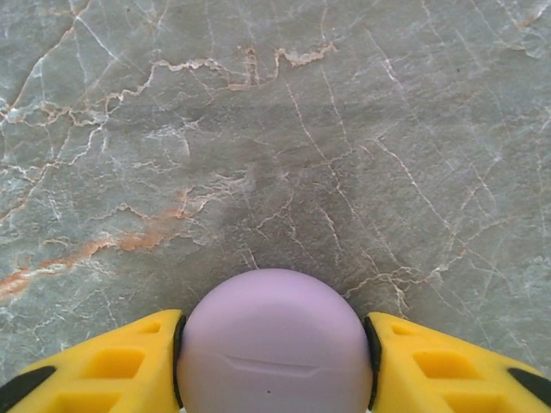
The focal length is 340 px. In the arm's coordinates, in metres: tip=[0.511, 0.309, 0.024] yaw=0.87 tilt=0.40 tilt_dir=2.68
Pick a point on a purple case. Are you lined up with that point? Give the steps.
Purple case: pixel (274, 371)
Going straight down, the gripper lands at: (280, 330)
Offset right in the picture ≈ 0.000 m
Offset up in the picture ≈ -0.004 m
Picture right, in the arm's axes = (cos(yaw), sin(yaw)) = (cos(0.87), sin(0.87)) = (0.645, 0.764)
Picture up, in the arm's axes = (-sin(yaw), cos(yaw)) = (-0.764, 0.645)
Move = offset right · picture right + offset up · picture up = 0.000 · (0.645, 0.764) + (-0.004) · (-0.764, 0.645) = (0.003, -0.003) m
Goal = tip + move = (0.511, 0.309) + (0.003, -0.003) = (0.514, 0.306) m
Distance to move = √(0.003² + (-0.003)²) = 0.004 m
Lined up (within 0.02 m)? 0.004 < 0.02, so yes
